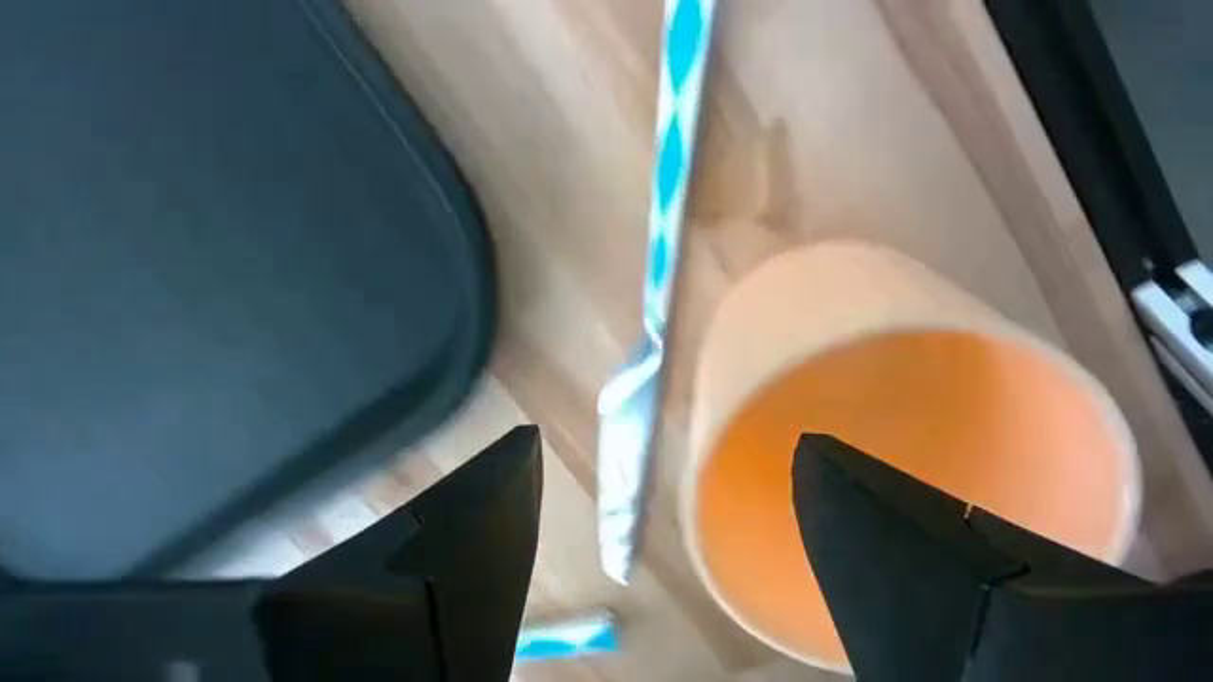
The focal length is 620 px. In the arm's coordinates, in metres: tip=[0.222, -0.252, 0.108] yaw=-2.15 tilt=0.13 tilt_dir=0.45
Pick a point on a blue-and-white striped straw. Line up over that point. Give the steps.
Blue-and-white striped straw: at (652, 285)
Where the gripper would land: (676, 320)
Gap right in the image ≈ -0.008 m
Gap up in the image ≈ 0.013 m
Image right, in the arm's axes = (cos(yaw), sin(yaw)) = (cos(-2.15), sin(-2.15)) = (-0.547, -0.837)
Image up, in the arm's axes = (-sin(yaw), cos(yaw)) = (0.837, -0.547)
Move = gap right · image right + gap up · image up = -0.008 · (-0.547, -0.837) + 0.013 · (0.837, -0.547) = (0.015, 0.000) m
New position = tip + move = (0.222, -0.252) + (0.015, 0.000) = (0.237, -0.252) m
Distance to move = √(0.015² + 0.000²) = 0.015 m
Lined up already (within 0.02 m)? 0.015 < 0.02, so yes
